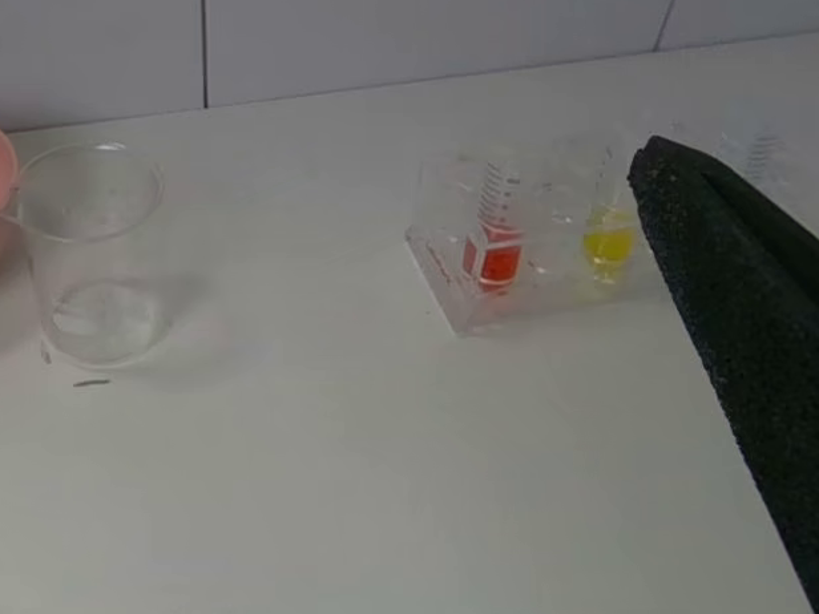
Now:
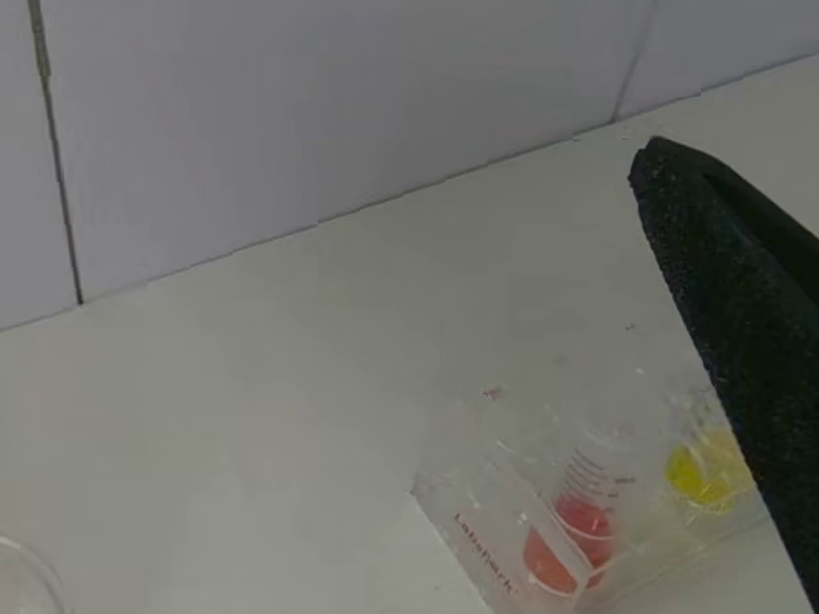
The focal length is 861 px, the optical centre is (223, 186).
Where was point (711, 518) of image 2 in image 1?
[616, 283]
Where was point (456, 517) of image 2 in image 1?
[429, 249]
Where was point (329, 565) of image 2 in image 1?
[336, 268]
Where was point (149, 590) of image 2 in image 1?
[214, 260]
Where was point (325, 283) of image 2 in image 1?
[382, 119]
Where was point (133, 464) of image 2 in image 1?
[219, 197]
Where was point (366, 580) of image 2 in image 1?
[359, 280]
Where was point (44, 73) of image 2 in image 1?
out of view
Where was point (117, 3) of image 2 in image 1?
out of view
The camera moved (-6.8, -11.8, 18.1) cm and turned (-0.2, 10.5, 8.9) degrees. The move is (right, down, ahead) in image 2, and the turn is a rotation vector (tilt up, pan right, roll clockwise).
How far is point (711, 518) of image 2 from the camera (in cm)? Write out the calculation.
In image 1: (616, 283)
Lens distortion: small
Corrected for the turn = (616, 283) rotated by (0.2, -10.5, -8.9) degrees = (448, 228)
Parallax in y = 228 - 518 = -290 px
Pixels from centre = 228 - 186 = 42 px
Depth = (focal length * move down - pixels from centre * move ahead) / parallax = (861 * (-11.8) - 42 * 18.1) / (-290) = (-10159.8 - 760.2) / (-290) = -10920 / (-290) = 37.7 cm
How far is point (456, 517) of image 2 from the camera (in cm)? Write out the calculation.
In image 1: (429, 249)
Lens distortion: small
Corrected for the turn = (429, 249) rotated by (0.2, -10.5, -8.9) degrees = (275, 225)
Parallax in y = 225 - 517 = -292 px
Pixels from centre = 225 - 186 = 39 px
Depth = (focal length * move down - pixels from centre * move ahead) / parallax = (861 * (-11.8) - 39 * 18.1) / (-292) = (-10159.8 - 705.9) / (-292) = -10865.7 / (-292) = 37.2 cm
